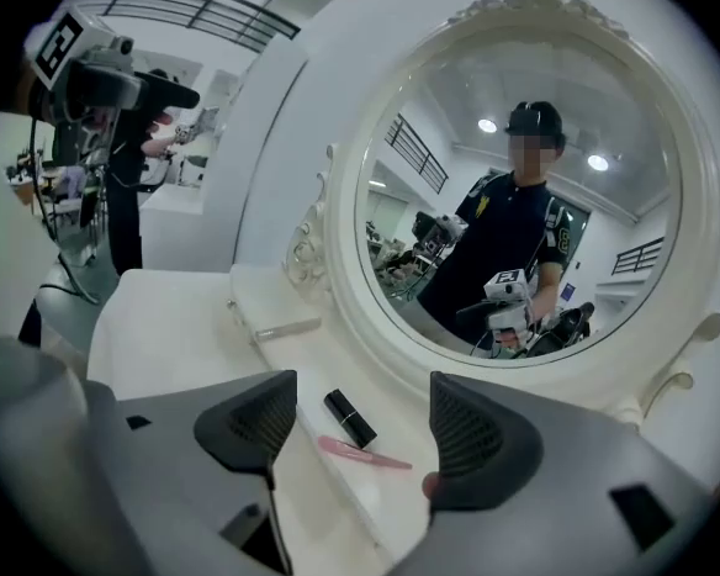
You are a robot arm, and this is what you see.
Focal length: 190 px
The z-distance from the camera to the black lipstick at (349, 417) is 191 mm.
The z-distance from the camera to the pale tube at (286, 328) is 287 mm.
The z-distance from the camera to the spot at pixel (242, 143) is 812 mm.
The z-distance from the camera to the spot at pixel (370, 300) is 278 mm.
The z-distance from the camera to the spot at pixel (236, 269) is 377 mm.
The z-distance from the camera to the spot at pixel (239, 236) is 1113 mm.
